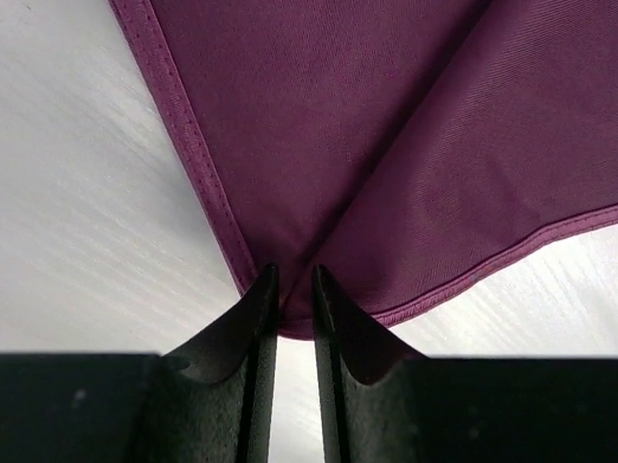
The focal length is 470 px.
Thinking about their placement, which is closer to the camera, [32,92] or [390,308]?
[32,92]

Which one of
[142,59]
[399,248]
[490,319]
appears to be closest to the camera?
[142,59]

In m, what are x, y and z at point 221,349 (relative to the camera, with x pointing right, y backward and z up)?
(-0.015, -0.081, -0.021)

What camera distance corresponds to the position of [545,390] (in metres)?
0.033

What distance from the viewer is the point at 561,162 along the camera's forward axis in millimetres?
147

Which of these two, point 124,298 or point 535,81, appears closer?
point 535,81

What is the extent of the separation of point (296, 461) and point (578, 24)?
0.216 meters

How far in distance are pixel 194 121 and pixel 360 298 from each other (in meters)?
0.075

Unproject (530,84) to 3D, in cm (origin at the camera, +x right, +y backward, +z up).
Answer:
(6.3, -13.1, 4.2)

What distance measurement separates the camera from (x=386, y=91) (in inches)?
5.09

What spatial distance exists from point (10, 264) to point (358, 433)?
0.445 feet

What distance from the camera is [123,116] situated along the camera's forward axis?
0.124m

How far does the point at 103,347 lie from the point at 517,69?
0.165 metres

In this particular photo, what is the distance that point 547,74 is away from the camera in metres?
0.131

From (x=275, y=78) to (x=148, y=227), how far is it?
6.1cm

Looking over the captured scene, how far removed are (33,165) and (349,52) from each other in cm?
9.2

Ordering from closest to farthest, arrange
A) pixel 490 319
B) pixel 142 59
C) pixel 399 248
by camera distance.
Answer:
pixel 142 59, pixel 399 248, pixel 490 319

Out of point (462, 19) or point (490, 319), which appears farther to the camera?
point (490, 319)

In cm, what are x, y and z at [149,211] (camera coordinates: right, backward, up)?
(-4.9, -14.1, 0.6)

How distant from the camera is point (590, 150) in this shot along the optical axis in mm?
147

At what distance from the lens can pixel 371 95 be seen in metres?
0.129

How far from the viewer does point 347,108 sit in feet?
0.426

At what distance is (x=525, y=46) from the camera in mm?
124
